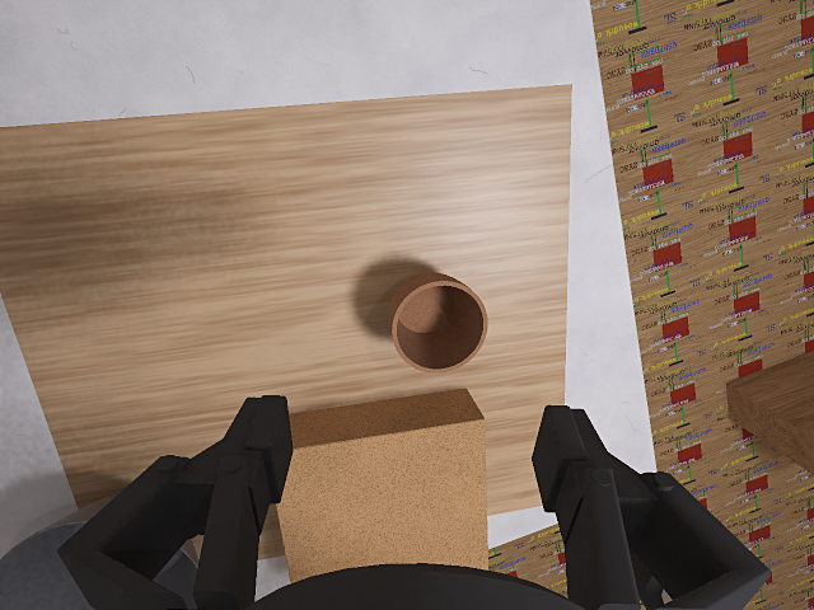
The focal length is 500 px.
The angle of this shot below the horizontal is 70 deg.
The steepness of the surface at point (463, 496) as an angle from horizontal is 0 deg.
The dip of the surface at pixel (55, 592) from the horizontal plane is 65 deg.
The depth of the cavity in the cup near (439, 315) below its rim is 0.05 m.
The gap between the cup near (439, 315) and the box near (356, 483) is 0.05 m.
